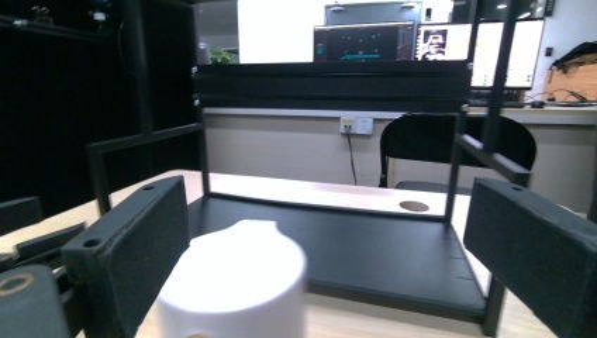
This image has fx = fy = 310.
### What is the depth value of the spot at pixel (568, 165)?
The picture puts the spot at pixel (568, 165) at a depth of 4.5 ft.

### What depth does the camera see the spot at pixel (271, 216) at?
Measured from the camera, the spot at pixel (271, 216) is 1.4 ft away.

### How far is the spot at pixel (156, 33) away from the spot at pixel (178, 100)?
The spot at pixel (156, 33) and the spot at pixel (178, 100) are 1.1 ft apart.

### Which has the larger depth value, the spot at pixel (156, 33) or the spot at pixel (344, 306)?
Ranking the spot at pixel (156, 33) and the spot at pixel (344, 306) by depth, the farther comes out as the spot at pixel (156, 33).

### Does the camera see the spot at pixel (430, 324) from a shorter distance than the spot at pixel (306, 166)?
yes

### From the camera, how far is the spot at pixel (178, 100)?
Seen from the camera, the spot at pixel (178, 100) lies at a depth of 5.2 ft.

